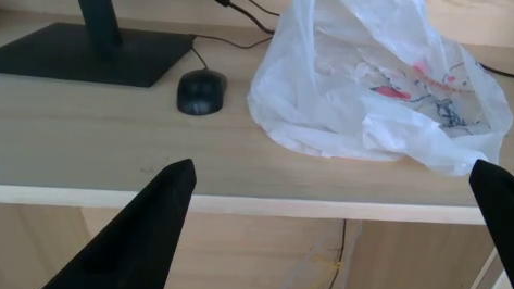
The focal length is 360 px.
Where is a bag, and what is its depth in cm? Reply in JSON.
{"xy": [380, 80], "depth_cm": 49.3}
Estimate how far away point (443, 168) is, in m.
0.283
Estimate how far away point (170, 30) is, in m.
0.616
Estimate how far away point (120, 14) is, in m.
0.642
